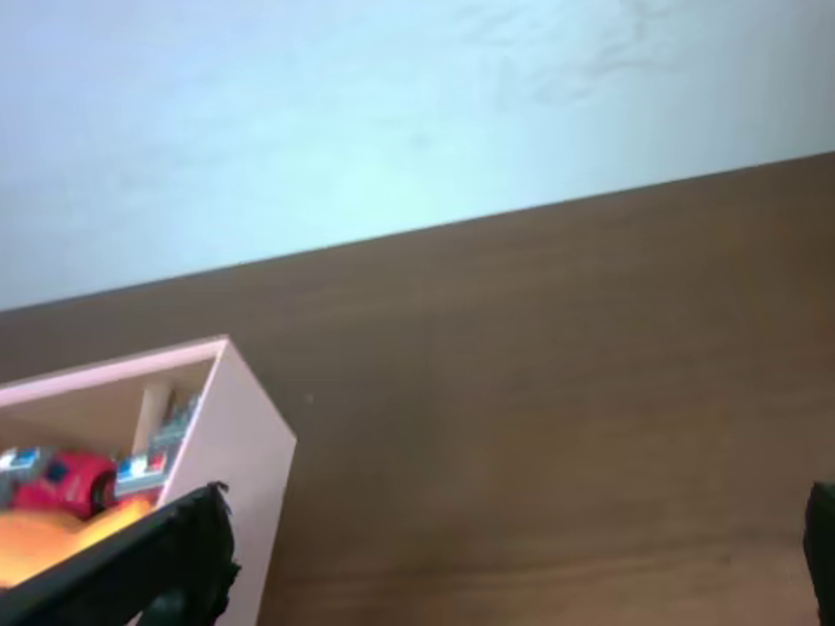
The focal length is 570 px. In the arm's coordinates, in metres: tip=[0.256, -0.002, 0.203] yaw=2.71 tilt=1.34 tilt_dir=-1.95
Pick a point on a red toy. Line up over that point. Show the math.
Red toy: pixel (73, 486)
Where the gripper would land: below the image
Error right in the image ≈ -0.297 m
Error up in the image ≈ 0.145 m
Image right, in the arm's axes = (cos(yaw), sin(yaw)) = (cos(2.71), sin(2.71)) = (-0.908, 0.418)
Image up, in the arm's axes = (-sin(yaw), cos(yaw)) = (-0.418, -0.908)
Move = error right × image right + error up × image up = -0.297 × (-0.908, 0.418) + 0.145 × (-0.418, -0.908) = (0.209, -0.256) m
Goal = tip + move = (0.256, -0.002) + (0.209, -0.256) = (0.465, -0.258) m
Distance to move = √(0.209² + (-0.256)²) = 0.330 m
Lined up to begin with (within 0.02 m)? 0.330 ≥ 0.02, so no
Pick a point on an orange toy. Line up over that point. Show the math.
Orange toy: pixel (14, 541)
Where the gripper would land: below the image
Error right in the image ≈ -0.272 m
Error up in the image ≈ 0.092 m
Image right, in the arm's axes = (cos(yaw), sin(yaw)) = (cos(2.71), sin(2.71)) = (-0.908, 0.418)
Image up, in the arm's axes = (-sin(yaw), cos(yaw)) = (-0.418, -0.908)
Move = error right × image right + error up × image up = -0.272 × (-0.908, 0.418) + 0.092 × (-0.418, -0.908) = (0.209, -0.197) m
Goal = tip + move = (0.256, -0.002) + (0.209, -0.197) = (0.465, -0.199) m
Distance to move = √(0.209² + (-0.197)²) = 0.287 m
Lined up to begin with (within 0.02 m)? 0.287 ≥ 0.02, so no
